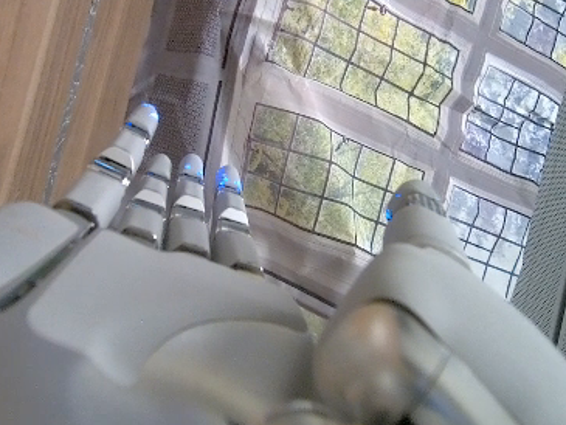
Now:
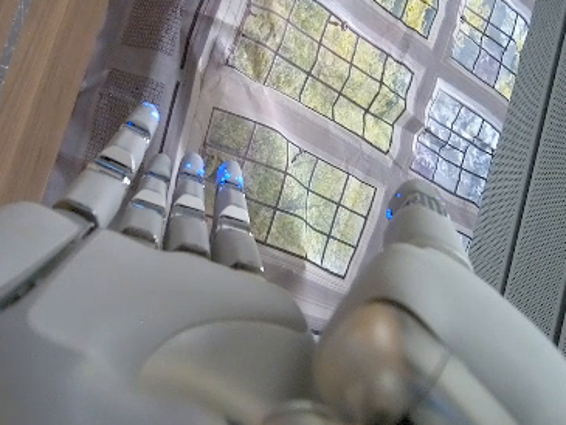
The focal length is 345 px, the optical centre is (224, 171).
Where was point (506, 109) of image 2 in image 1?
[565, 81]
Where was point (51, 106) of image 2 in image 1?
[109, 114]
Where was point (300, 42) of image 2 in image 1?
[338, 31]
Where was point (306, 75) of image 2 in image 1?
[346, 63]
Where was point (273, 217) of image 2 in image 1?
[320, 206]
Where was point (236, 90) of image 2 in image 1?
[277, 85]
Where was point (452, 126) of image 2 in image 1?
[504, 102]
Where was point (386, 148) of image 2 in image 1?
[434, 130]
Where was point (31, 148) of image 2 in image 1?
[95, 153]
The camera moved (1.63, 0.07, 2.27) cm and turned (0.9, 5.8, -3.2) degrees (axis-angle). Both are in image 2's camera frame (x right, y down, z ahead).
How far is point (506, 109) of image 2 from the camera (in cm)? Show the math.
In image 1: (565, 81)
Lens distortion: small, but non-square pixels can throw off triangulation
Depth ≈ 72.8 cm
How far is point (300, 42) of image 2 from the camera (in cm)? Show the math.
In image 1: (338, 31)
Lens distortion: small, but non-square pixels can throw off triangulation
Depth ≈ 57.1 cm
